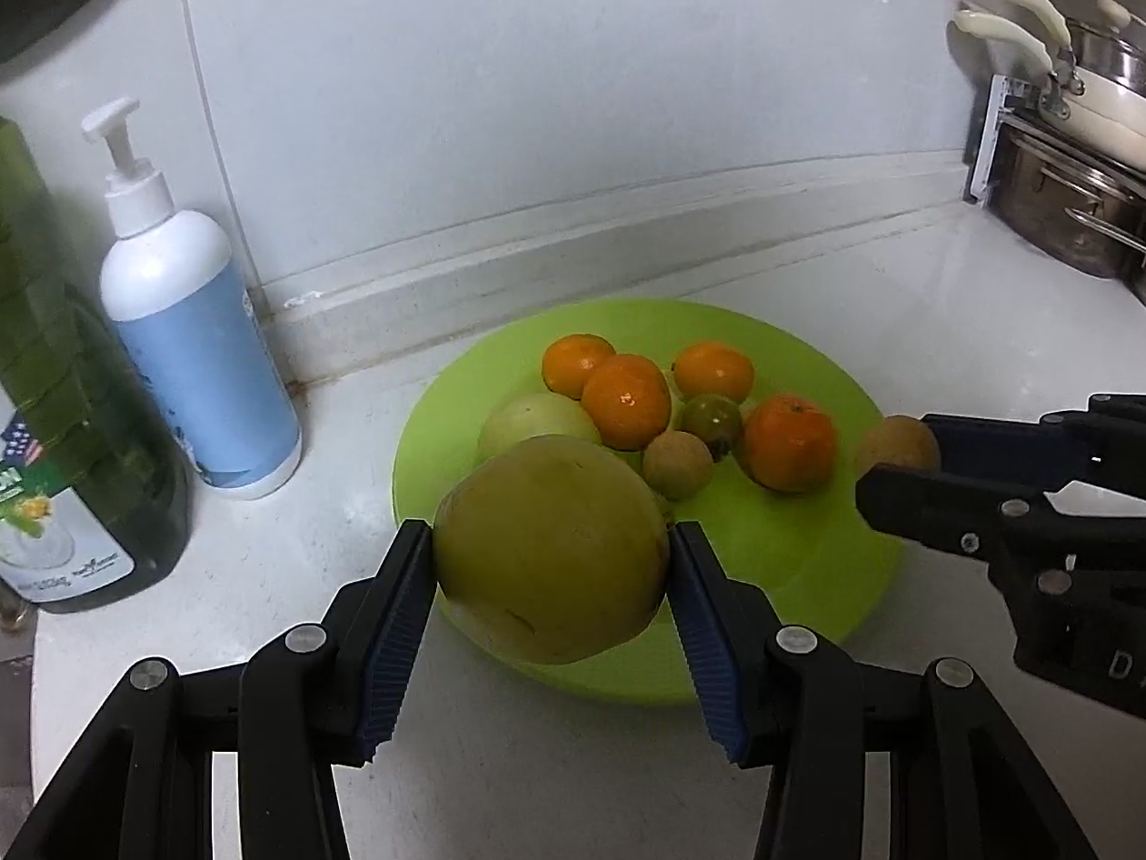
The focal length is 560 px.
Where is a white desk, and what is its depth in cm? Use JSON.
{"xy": [557, 820], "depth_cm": 13.6}
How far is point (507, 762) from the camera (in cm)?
15.2
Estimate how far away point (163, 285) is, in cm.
16.5
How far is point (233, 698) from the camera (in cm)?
6.5
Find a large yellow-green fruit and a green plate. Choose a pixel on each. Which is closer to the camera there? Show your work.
Large yellow-green fruit: pixel (553, 547), depth ≈ 9.7 cm
Green plate: pixel (821, 565), depth ≈ 18.5 cm
Compare the depths: 9.7 < 18.5
Closer to the camera: large yellow-green fruit
